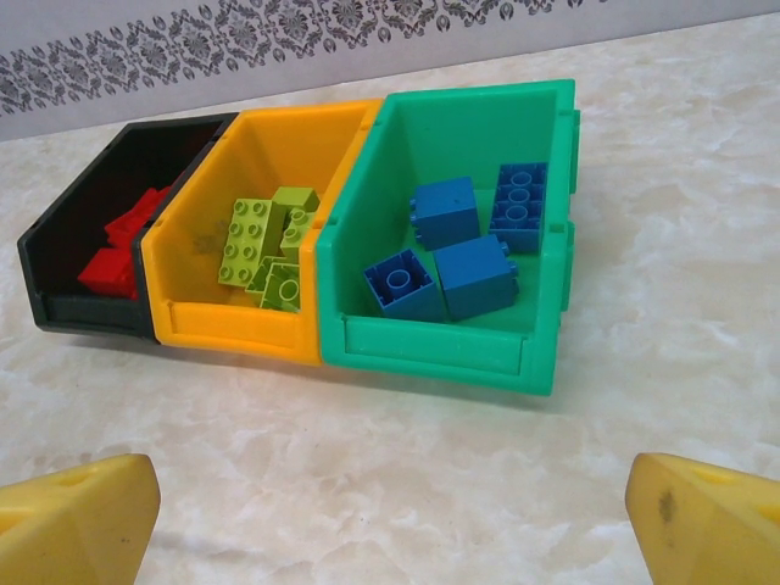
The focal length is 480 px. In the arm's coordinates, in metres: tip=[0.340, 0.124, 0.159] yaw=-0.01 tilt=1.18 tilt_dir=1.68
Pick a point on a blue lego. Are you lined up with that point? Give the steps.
Blue lego: pixel (478, 274)
Spot straight below the gripper: below the image
Error right in the image ≈ 0.021 m
Error up in the image ≈ 0.149 m
Image right, in the arm's axes = (cos(yaw), sin(yaw)) = (cos(-0.01), sin(-0.01)) = (1.000, -0.010)
Image up, in the arm's axes = (-sin(yaw), cos(yaw)) = (0.010, 1.000)
Move = error right · image right + error up · image up = 0.021 · (1.000, -0.010) + 0.149 · (0.010, 1.000) = (0.022, 0.149) m
New position = tip + move = (0.340, 0.124) + (0.022, 0.149) = (0.362, 0.273) m
Distance to move = √(0.022² + 0.149²) = 0.151 m
Lined up (within 0.02 m)? 0.151 ≥ 0.02, so no
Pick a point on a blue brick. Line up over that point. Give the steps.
Blue brick: pixel (518, 204)
Spot straight below the gripper: below the image
Error right in the image ≈ 0.053 m
Error up in the image ≈ 0.209 m
Image right, in the arm's axes = (cos(yaw), sin(yaw)) = (cos(-0.01), sin(-0.01)) = (1.000, -0.010)
Image up, in the arm's axes = (-sin(yaw), cos(yaw)) = (0.010, 1.000)
Move = error right · image right + error up · image up = 0.053 · (1.000, -0.010) + 0.209 · (0.010, 1.000) = (0.055, 0.208) m
New position = tip + move = (0.340, 0.124) + (0.055, 0.208) = (0.395, 0.332) m
Distance to move = √(0.055² + 0.208²) = 0.215 m
Lined up before the move (within 0.02 m)? 0.215 ≥ 0.02, so no
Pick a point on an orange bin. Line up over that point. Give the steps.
Orange bin: pixel (272, 149)
Spot straight below the gripper: below the image
Error right in the image ≈ -0.117 m
Error up in the image ≈ 0.299 m
Image right, in the arm's axes = (cos(yaw), sin(yaw)) = (cos(-0.01), sin(-0.01)) = (1.000, -0.010)
Image up, in the arm's axes = (-sin(yaw), cos(yaw)) = (0.010, 1.000)
Move = error right · image right + error up · image up = -0.117 · (1.000, -0.010) + 0.299 · (0.010, 1.000) = (-0.114, 0.300) m
New position = tip + move = (0.340, 0.124) + (-0.114, 0.300) = (0.226, 0.424) m
Distance to move = √((-0.114)² + 0.300²) = 0.321 m
Lined up before the move (within 0.02 m)? 0.321 ≥ 0.02, so no
